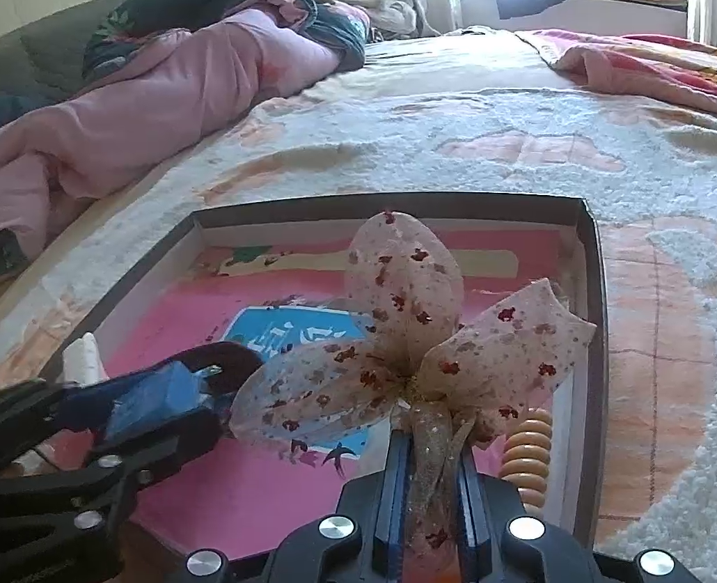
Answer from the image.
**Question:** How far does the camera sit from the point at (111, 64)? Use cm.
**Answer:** 62.0 cm.

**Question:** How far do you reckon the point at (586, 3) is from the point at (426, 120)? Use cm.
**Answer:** 230.4 cm.

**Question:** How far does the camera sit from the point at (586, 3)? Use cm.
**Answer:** 179.7 cm.

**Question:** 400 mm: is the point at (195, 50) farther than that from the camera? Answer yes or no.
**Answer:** Yes.

